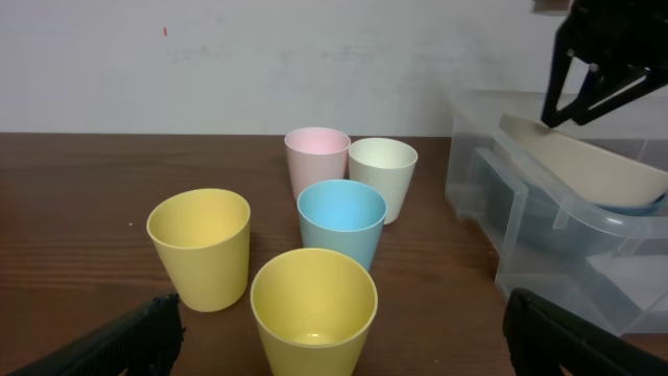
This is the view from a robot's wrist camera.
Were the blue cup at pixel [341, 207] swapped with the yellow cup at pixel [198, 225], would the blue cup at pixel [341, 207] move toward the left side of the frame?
yes

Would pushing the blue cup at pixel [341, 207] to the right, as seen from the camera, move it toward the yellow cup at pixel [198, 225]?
no

